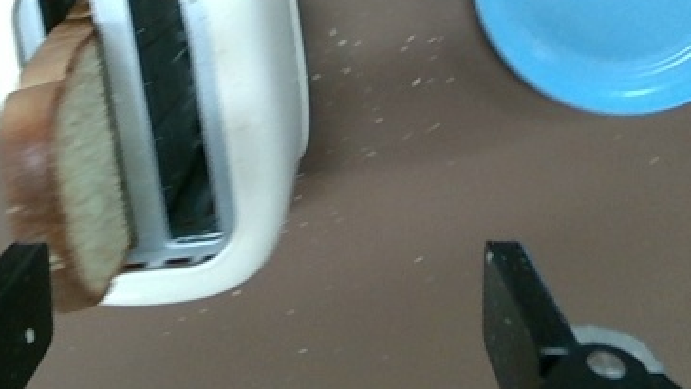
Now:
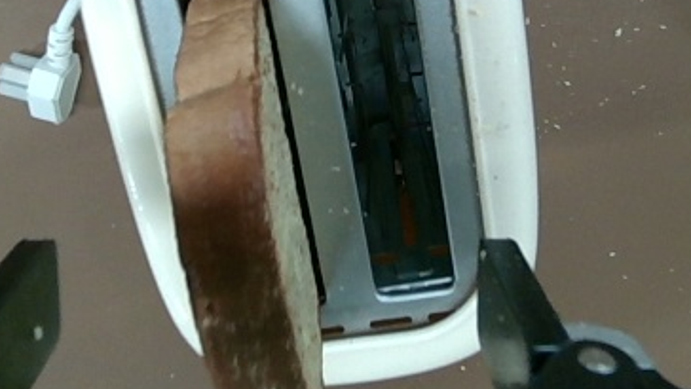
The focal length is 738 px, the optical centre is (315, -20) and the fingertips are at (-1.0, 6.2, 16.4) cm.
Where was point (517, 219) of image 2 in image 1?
[261, 190]
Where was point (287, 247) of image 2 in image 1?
[80, 186]
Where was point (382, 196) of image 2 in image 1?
[183, 178]
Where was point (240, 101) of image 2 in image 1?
[47, 92]
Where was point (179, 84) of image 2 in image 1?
[19, 81]
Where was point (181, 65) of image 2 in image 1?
[25, 72]
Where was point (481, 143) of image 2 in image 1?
[230, 137]
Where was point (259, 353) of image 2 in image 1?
[42, 229]
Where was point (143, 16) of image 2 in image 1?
[22, 47]
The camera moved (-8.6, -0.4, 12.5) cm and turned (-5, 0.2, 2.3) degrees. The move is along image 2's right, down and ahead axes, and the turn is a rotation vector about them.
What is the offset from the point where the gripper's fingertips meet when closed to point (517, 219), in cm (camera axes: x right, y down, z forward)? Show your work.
In image 1: (261, 190)
Lens distortion: small
Corrected for the turn = (261, 190) rotated by (5, -0.2, -2.3) degrees = (267, 124)
Shift in x = 267 - 517 = -250 px
Pixels from centre = 267 - 315 = -48 px
Depth = (focal length * move right - pixels from centre * move ahead) / shift = (738 * (-8.6) - (-48) * 12.5) / (-250) = (-6346.8 - (-600)) / (-250) = -5746.8 / (-250) = 23.0 cm
Right of the camera = (x - centre x) * depth / focal length = (517 - 315) * 23.0 / 738 = 6.3 cm
Down from the camera = (y - centre y) * depth / focal length = (219 - (-20)) * 23.0 / 738 = 7.4 cm
Offset = (right, down, depth) - fingertips = (6.3, 7.4, 23.0) - (-1.0, 6.2, 16.4) = (7.3, 1.2, 6.6) cm
Would closing now pinch that exact spot? no
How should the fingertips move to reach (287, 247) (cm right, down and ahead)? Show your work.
In image 1: (80, 186)
Lens distortion: small
Corrected for the turn = (80, 186) rotated by (5, -0.2, -2.3) degrees = (89, 127)
Shift in x = 89 - 287 = -198 px
Pixels from centre = 89 - 315 = -226 px
Depth = (focal length * move right - pixels from centre * move ahead) / shift = (738 * (-8.6) - (-226) * 12.5) / (-198) = (-6346.8 - (-2825)) / (-198) = -3521.8 / (-198) = 17.8 cm
Right of the camera = (x - centre x) * depth / focal length = (287 - 315) * 17.8 / 738 = -0.7 cm
Down from the camera = (y - centre y) * depth / focal length = (247 - (-20)) * 17.8 / 738 = 6.4 cm
Offset = (right, down, depth) - fingertips = (-0.7, 6.4, 17.8) - (-1.0, 6.2, 16.4) = (0.3, 0.2, 1.4) cm
Would closing now pinch that exact spot? maybe
